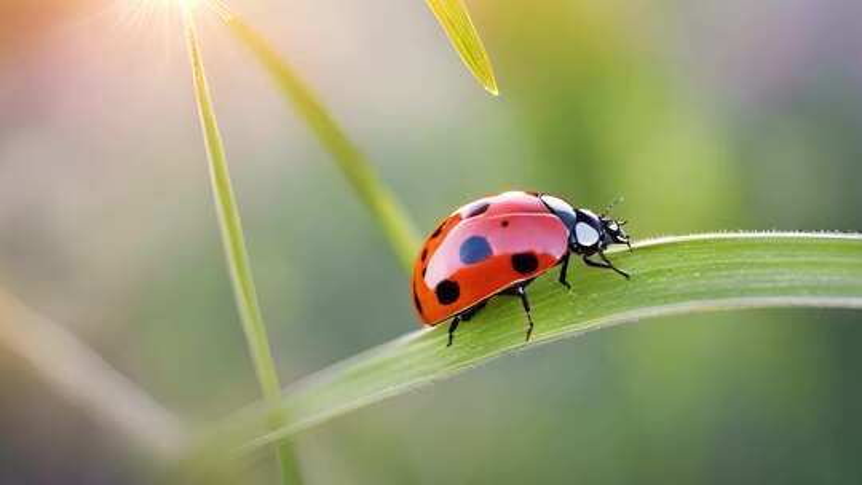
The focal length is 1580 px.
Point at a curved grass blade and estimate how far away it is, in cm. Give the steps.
Pixel: (578, 315)
Endpoints: (219, 434), (861, 238)
Size in pixels = sqrt((861 - 219)**2 + (434 - 238)**2) = 671 px
Physical size ~ 2.2 cm
Distance = focal length * physical size / size in pixels = 1580 * 2.2 / 671 = 5.2 cm
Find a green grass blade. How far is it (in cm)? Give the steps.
Pixel: (334, 144)
Endpoints: (222, 7), (417, 249)
Size in pixels = sqrt((417 - 222)**2 + (249 - 7)**2) = 311 px
Physical size ~ 1.2 cm
Distance = focal length * physical size / size in pixels = 1580 * 1.2 / 311 = 6.1 cm
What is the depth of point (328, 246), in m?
0.08
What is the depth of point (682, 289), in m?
0.05
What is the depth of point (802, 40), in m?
0.08
